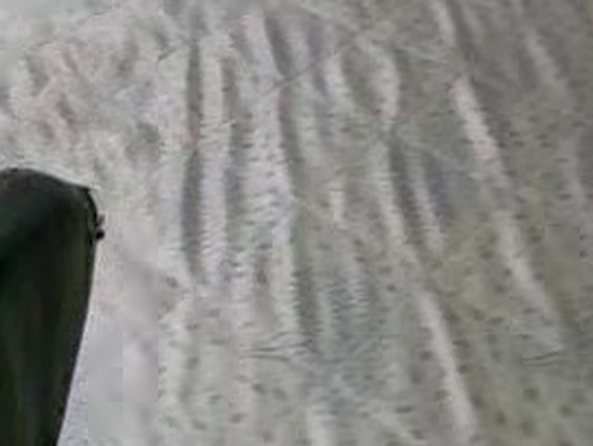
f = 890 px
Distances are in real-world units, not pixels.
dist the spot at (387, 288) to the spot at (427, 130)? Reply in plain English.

Roughly 15.1 cm in a straight line.

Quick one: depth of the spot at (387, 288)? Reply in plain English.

Roughly 54.9 cm.

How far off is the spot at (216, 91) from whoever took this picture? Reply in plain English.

Depth: 68.9 cm.

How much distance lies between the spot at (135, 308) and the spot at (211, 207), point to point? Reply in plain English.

Around 9.3 cm.

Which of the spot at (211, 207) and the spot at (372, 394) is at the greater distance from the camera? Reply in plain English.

The spot at (211, 207) is farther.

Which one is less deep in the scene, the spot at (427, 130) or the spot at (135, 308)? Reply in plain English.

The spot at (135, 308) is nearer.

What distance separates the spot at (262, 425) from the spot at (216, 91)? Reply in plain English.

The distance is about 29.3 cm.

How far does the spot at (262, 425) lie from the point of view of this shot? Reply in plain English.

It's 48.8 cm away.

